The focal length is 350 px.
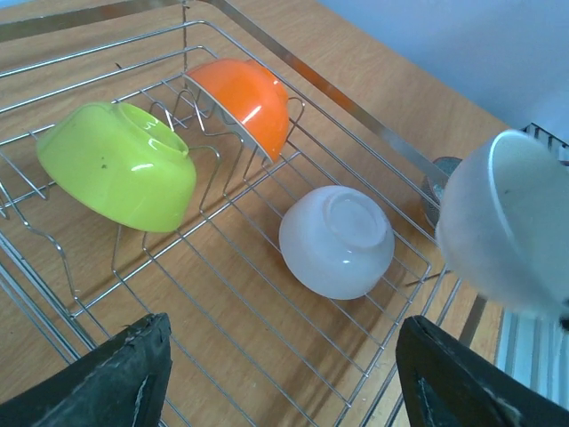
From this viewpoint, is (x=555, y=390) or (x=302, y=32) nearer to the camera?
(x=555, y=390)

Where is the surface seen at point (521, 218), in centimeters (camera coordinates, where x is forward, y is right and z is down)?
(25.6, 17.8, 0.6)

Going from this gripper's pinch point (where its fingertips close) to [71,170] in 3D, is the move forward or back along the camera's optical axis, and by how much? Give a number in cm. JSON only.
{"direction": "forward", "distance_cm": 11.7}

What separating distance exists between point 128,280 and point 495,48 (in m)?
0.710

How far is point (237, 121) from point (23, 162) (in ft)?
0.699

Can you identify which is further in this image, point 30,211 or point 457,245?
point 30,211

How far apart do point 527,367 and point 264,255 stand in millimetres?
307

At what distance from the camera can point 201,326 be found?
29.3cm

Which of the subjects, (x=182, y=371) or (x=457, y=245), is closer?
(x=457, y=245)

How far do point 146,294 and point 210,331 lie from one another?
6.2 cm

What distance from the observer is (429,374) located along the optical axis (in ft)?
0.245

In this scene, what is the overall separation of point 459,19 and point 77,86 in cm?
63.2

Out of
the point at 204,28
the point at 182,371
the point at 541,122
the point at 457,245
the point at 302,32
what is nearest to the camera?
the point at 457,245

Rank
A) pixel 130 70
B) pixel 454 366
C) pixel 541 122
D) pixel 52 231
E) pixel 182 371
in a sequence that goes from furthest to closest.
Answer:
pixel 541 122
pixel 130 70
pixel 52 231
pixel 182 371
pixel 454 366

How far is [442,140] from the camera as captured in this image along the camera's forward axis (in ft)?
1.824

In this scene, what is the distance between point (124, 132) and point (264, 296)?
0.186 m

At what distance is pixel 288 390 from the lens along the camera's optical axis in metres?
0.286

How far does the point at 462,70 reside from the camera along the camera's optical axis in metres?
0.672

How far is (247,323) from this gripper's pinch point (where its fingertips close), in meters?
0.223

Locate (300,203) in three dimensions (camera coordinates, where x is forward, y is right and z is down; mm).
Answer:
(324, 18, -7)

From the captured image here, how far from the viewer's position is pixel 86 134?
8.56 inches

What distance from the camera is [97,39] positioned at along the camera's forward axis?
0.446 metres

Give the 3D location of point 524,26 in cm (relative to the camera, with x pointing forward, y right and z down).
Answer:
(58.8, 41.3, -31.4)

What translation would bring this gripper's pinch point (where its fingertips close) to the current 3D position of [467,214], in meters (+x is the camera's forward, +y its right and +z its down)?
(0.108, 0.108, -0.032)

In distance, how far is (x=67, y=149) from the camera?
0.710 feet

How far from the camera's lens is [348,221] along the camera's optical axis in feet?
1.007

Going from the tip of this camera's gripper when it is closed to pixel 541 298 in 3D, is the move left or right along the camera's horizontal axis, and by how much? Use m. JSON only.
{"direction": "right", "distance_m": 0.139}
